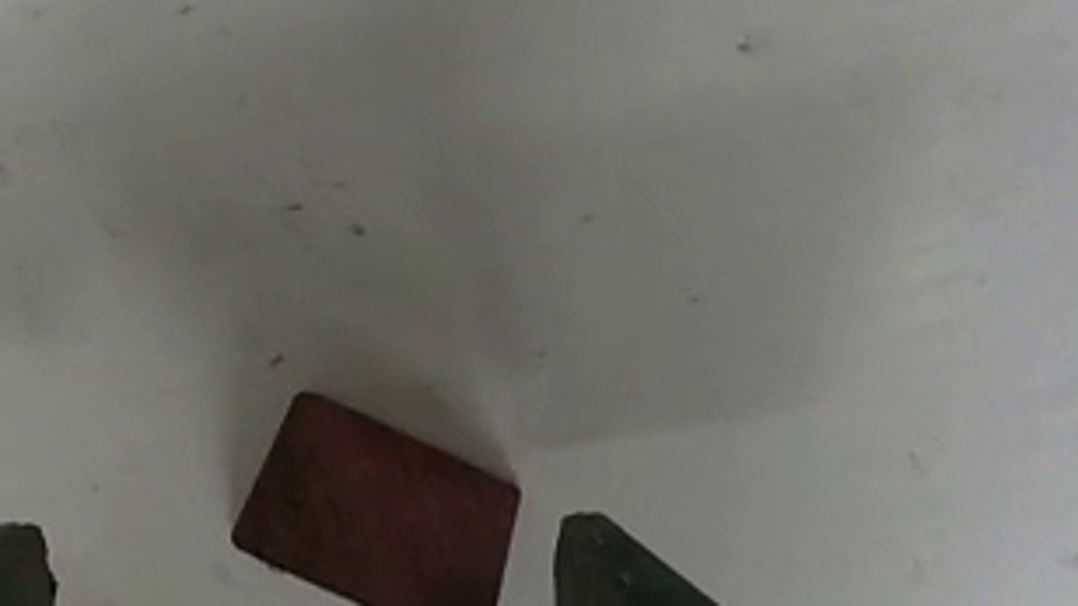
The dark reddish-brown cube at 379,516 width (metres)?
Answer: Around 0.029 m.
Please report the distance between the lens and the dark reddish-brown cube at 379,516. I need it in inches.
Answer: Around 6.1 in.
